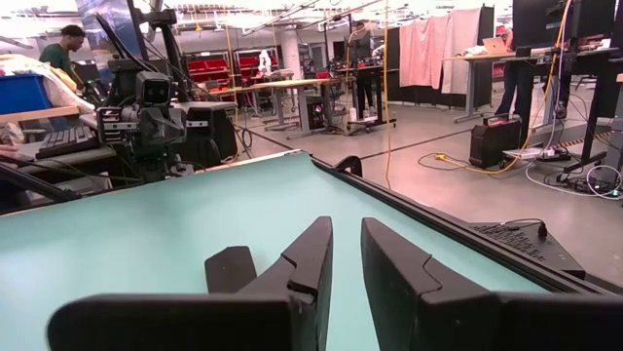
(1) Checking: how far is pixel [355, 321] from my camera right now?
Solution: In this image, the depth of pixel [355, 321] is roughly 0.30 m.
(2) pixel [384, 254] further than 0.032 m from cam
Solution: Yes
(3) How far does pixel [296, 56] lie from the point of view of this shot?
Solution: Seen from the camera, pixel [296, 56] lies at a depth of 4.73 m.
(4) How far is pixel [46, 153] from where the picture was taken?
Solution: Pixel [46, 153] sits 0.94 m from the camera.
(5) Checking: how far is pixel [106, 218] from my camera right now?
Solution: Pixel [106, 218] lies at roughly 0.60 m from the camera.
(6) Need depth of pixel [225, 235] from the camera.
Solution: By my estimate, pixel [225, 235] is 0.49 m from the camera.
